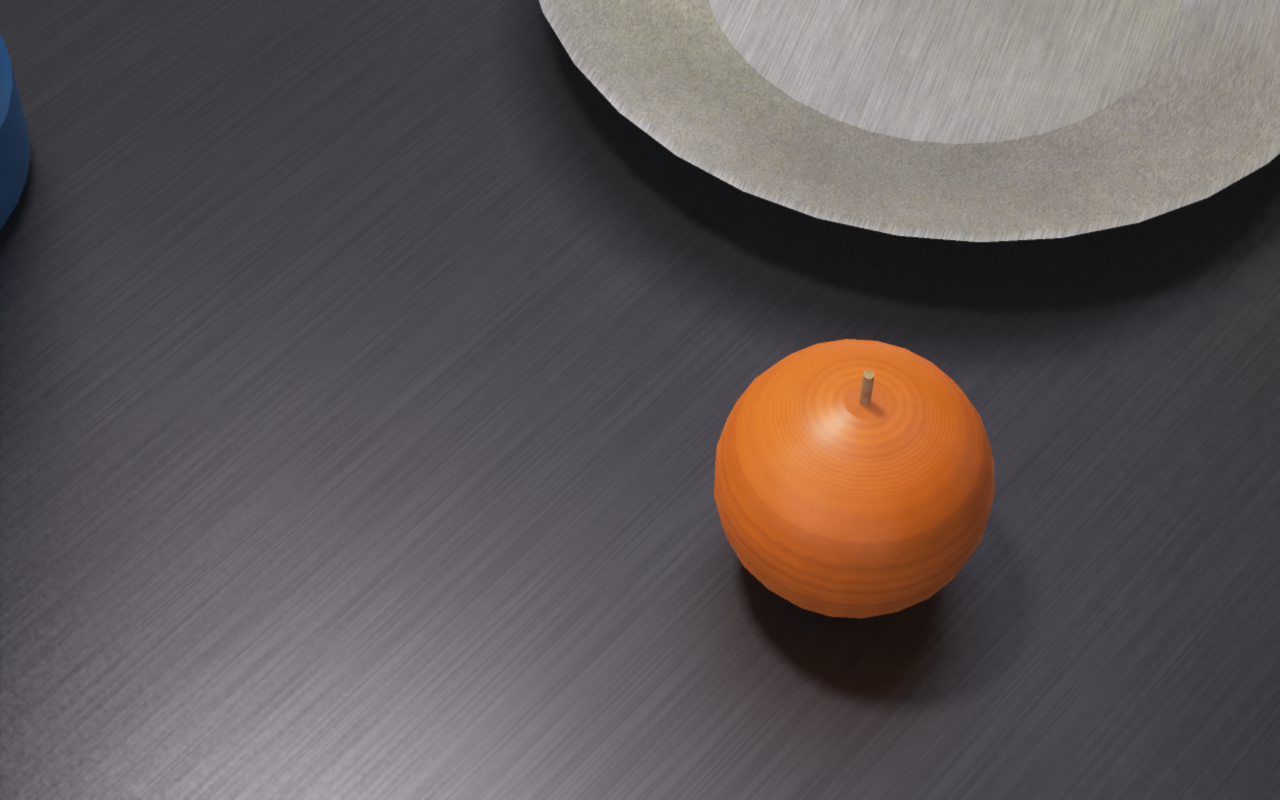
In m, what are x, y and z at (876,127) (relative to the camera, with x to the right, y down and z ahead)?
(0.063, -0.073, 0.704)

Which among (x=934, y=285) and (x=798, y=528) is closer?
(x=798, y=528)

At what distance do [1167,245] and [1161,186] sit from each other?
0.021 meters

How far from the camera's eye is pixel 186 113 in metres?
0.708

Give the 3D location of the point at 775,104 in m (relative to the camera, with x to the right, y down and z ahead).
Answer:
(0.036, -0.079, 0.705)

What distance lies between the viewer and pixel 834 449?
0.575 meters

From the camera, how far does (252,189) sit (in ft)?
2.271

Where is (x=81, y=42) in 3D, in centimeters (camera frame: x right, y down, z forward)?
(-15.3, -9.8, 72.3)

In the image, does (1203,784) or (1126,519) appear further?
(1126,519)

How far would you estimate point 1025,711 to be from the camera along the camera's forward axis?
60.3 cm

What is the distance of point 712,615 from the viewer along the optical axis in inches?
24.27

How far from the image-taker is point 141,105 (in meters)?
0.709

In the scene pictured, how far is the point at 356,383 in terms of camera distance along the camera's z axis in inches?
25.78

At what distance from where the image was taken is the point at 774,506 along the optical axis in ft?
1.903

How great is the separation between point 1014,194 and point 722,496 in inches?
5.32

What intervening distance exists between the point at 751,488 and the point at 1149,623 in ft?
0.346

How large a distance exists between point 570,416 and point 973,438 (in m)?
0.111

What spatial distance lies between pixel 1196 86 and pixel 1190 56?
0.014m

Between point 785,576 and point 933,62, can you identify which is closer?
point 785,576

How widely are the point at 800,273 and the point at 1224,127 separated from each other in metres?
0.119

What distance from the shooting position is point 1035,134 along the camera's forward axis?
27.70 inches

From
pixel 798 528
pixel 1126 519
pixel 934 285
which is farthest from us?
pixel 934 285

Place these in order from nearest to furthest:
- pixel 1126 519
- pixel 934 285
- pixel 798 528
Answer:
pixel 798 528, pixel 1126 519, pixel 934 285
